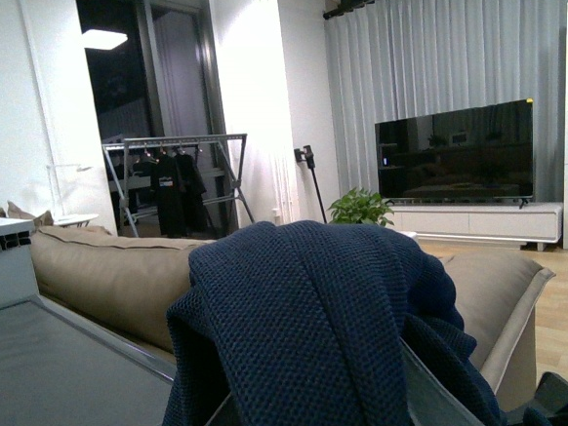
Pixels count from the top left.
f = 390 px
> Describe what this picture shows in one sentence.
A dark blue textured cloth is bunched up in the foreground of a living room, with a tan sofa behind it, black clothes hanging on a metal rack, a green plant, and a flat-screen TV on a white stand in front of grey curtains.
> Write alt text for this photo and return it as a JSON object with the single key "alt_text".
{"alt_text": "Dark blue cloth bunched up in front of a tan sofa, with a clothes rack, a green plant and a TV on a white stand in the background"}
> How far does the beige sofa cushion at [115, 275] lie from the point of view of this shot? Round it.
0.76 metres
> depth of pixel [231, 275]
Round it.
0.07 metres
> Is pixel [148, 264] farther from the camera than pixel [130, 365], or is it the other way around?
Pixel [148, 264]
